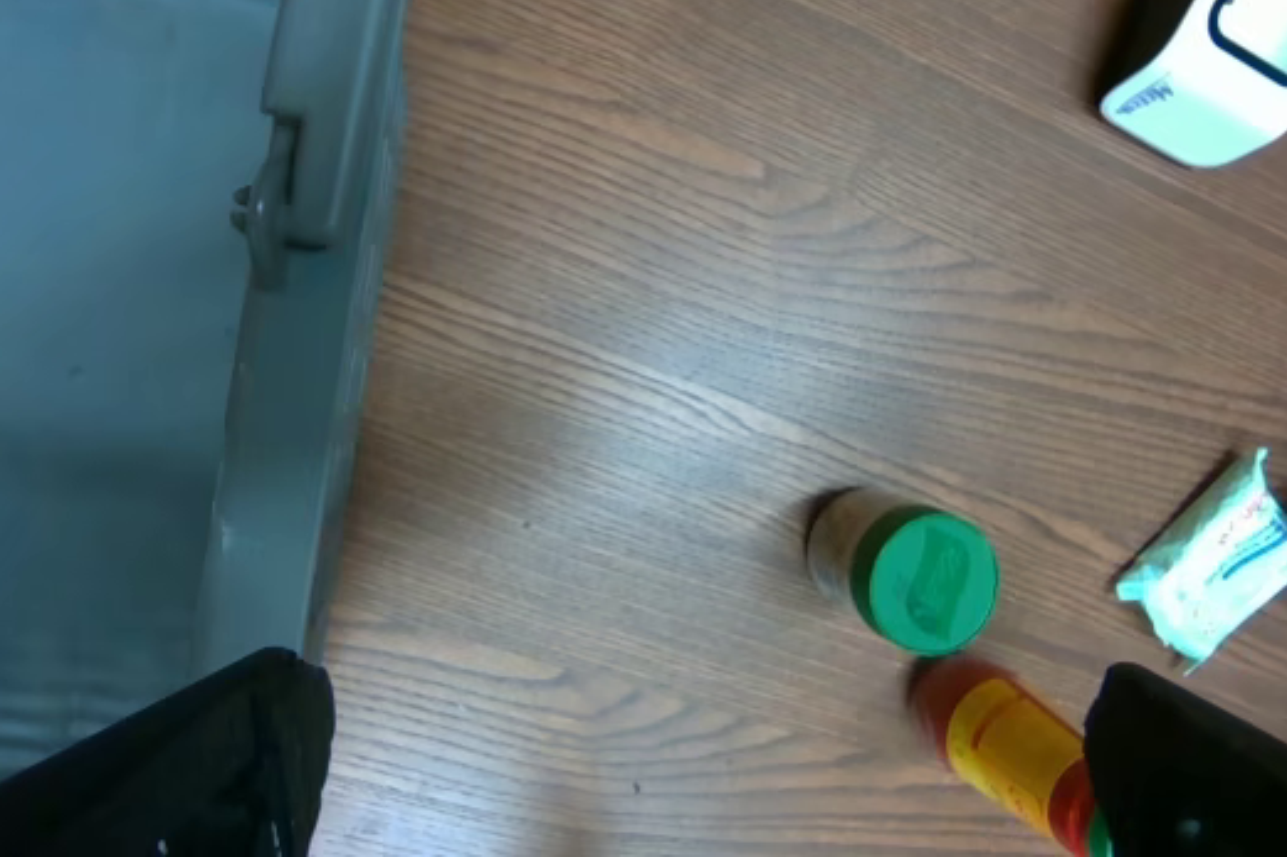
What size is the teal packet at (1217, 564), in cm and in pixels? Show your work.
True size ≈ 10.5 cm
Edge pixels: (1153, 626), (1278, 506)
Apparent size = √((1278 - 1153)² + (626 - 506)²) = 173 px
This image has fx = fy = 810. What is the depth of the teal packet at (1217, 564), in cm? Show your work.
Distance from the camera = focal length × true size / apparent size = 810 × 10.5 / 173 = 49.2 cm
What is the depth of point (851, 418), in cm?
44.3
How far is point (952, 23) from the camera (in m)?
0.45
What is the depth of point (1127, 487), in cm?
48.4
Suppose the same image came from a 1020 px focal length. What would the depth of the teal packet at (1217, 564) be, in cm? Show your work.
Distance from the camera = focal length × true size / apparent size = 1020 × 10.5 / 173 = 61.9 cm
